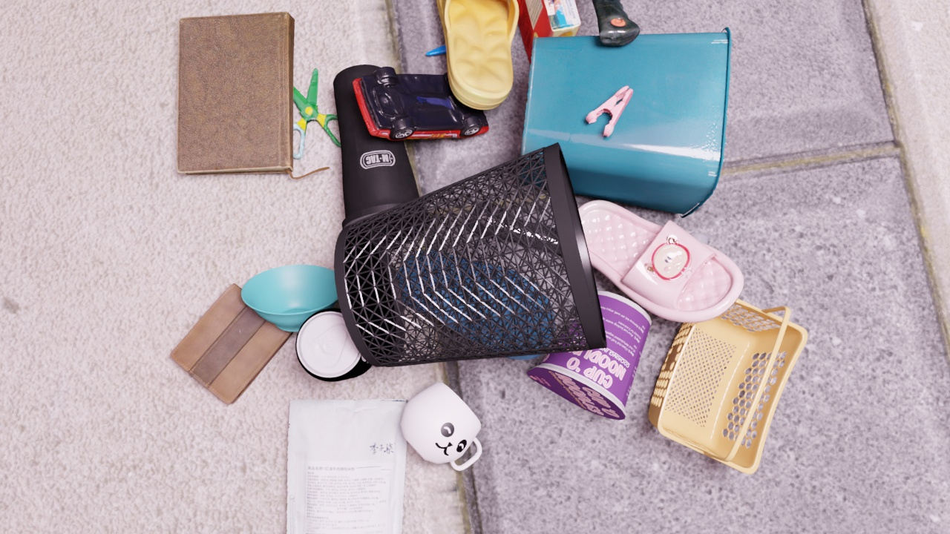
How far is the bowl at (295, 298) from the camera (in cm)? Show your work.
Edges: (241, 298), (337, 298)
Actual size ≈ 11.7 cm
Size in the image = 337 - 241 = 96 px
Focal length ≈ 680 px
Distance from the camera = focal length × actual size / size in the image = 680 × 11.7 / 96 = 82.9 cm
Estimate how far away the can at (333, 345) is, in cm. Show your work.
Edges: (311, 315), (347, 379)
Actual size ≈ 8.5 cm
Size in the image = √((347 - 311)² + (379 - 315)²) = 73 px
Distance from the camera = focal length × actual size / size in the image = 680 × 8.5 / 73 = 79.2 cm
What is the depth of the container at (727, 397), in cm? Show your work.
Edges: (786, 306), (726, 464)
Actual size ≈ 19.9 cm
Size in the image = √((786 - 726)² + (464 - 306)²) = 169 px
Distance from the camera = focal length × actual size / size in the image = 680 × 19.9 / 169 = 80.1 cm
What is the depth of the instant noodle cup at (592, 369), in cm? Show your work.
Edges: (629, 300), (571, 402)
Actual size ≈ 14.4 cm
Size in the image = √((629 - 571)² + (402 - 300)²) = 117 px
Distance from the camera = focal length × actual size / size in the image = 680 × 14.4 / 117 = 83.7 cm
